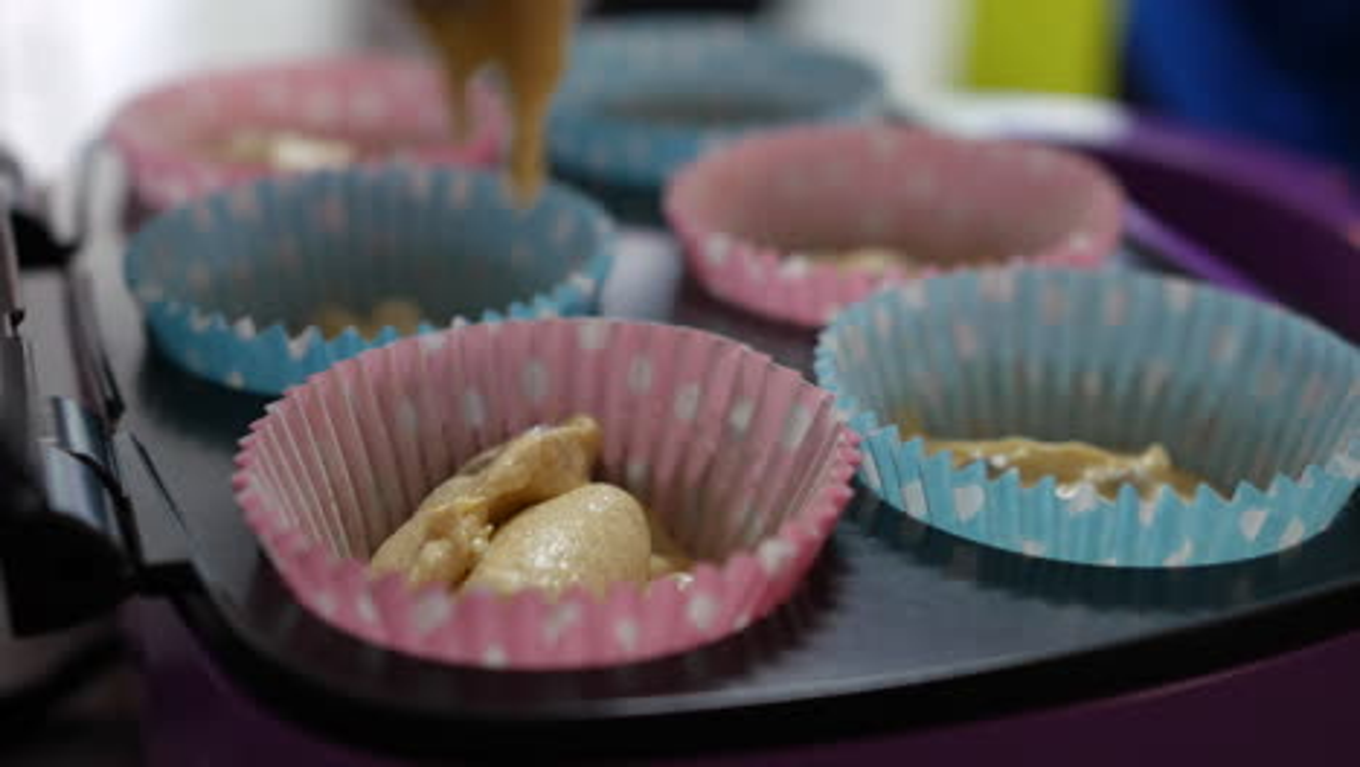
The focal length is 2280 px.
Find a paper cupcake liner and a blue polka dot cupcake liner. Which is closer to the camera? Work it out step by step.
Paper cupcake liner: at (504, 384), depth ~ 26.9 cm
Blue polka dot cupcake liner: at (358, 262), depth ~ 33.2 cm
Compare the depths: 26.9 < 33.2
Closer: paper cupcake liner
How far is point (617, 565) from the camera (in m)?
0.246
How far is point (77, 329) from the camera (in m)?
0.290
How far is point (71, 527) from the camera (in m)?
0.225
